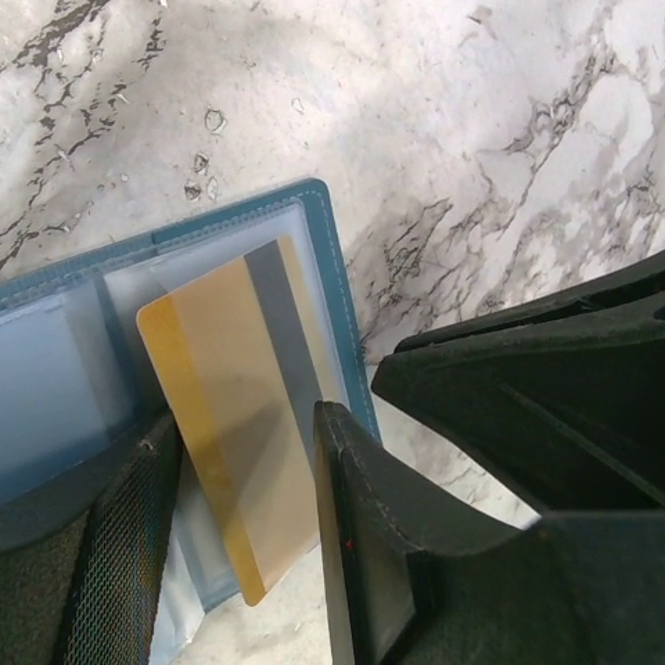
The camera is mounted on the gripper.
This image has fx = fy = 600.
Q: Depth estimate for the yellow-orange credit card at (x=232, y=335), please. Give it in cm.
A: 15.0 cm.
